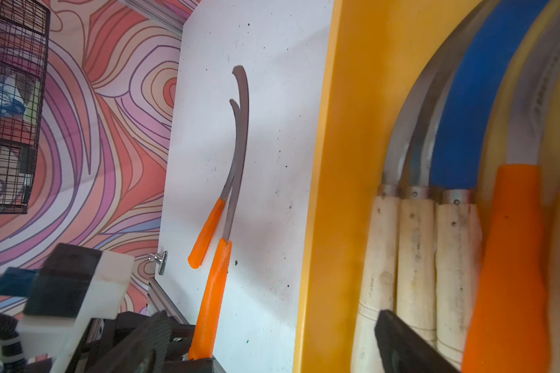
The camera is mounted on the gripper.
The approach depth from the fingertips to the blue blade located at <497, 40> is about 10.4 cm.
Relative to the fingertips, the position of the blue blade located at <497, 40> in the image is higher.
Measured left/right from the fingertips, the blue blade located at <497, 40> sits 13.8 cm right.
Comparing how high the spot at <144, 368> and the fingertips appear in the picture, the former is lower.
